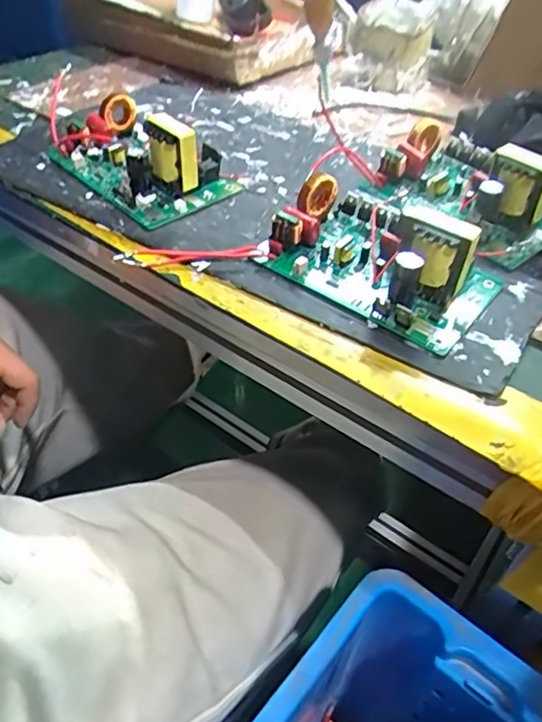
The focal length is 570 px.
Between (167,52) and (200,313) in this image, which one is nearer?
(200,313)

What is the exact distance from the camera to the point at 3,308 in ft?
2.16

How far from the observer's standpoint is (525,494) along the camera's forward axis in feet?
0.95

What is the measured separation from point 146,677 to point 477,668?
0.666ft

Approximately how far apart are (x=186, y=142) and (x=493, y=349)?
0.862 ft

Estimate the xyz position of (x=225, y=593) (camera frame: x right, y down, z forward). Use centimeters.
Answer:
(-3.1, 16.0, 39.3)

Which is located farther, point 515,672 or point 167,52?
point 167,52

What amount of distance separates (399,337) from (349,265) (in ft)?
0.23

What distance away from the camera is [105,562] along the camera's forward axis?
0.35 metres

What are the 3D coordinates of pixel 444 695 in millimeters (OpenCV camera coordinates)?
(114, 219, 376)

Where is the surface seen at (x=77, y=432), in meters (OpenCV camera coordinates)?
(-0.262, 0.097, 0.775)

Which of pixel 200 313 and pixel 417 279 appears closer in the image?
pixel 417 279

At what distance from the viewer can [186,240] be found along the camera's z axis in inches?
16.49

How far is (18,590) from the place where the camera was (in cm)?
32.5

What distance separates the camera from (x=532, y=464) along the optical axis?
285 millimetres

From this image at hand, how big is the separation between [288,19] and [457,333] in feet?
2.04

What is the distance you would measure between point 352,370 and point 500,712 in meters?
0.23

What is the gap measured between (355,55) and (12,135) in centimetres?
38.7

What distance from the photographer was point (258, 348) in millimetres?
373

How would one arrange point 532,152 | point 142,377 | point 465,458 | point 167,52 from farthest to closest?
point 142,377 > point 167,52 > point 532,152 > point 465,458

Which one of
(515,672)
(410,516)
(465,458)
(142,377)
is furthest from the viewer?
(142,377)

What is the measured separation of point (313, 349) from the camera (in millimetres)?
345

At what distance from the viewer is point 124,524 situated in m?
0.39
